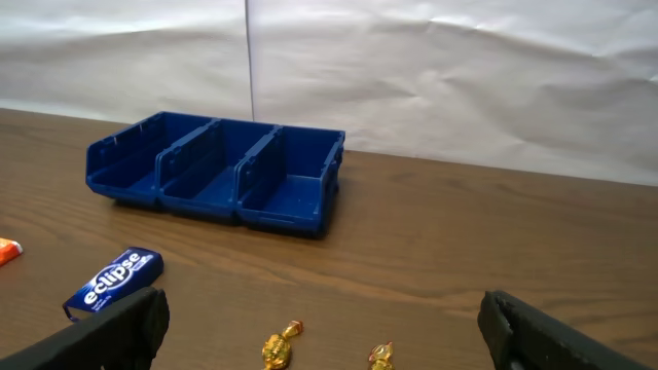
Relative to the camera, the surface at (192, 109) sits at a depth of 631 mm.
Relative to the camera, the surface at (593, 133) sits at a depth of 501 mm.
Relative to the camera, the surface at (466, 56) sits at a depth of 485 mm.
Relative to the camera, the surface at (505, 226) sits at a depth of 428 mm.
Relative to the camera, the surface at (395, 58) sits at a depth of 504 mm.
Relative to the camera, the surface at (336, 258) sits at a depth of 364 mm.
